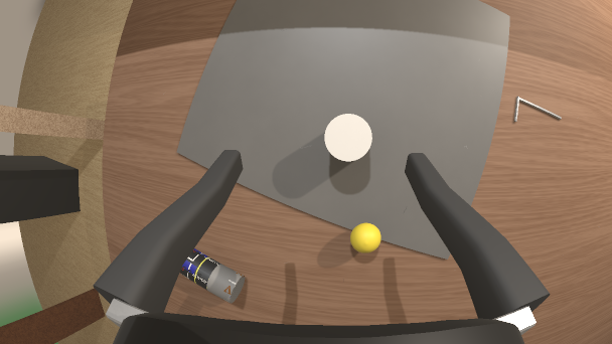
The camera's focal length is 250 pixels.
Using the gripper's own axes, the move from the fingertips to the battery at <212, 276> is 104 millimetres to the left, 145 millimetres down and 22 millimetres forward.
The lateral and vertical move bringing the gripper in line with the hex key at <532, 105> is 211 millimetres to the right and 5 millimetres up.
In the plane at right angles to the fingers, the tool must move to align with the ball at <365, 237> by 33 millimetres to the right and 91 millimetres down.
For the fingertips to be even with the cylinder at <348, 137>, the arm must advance 67 millimetres.
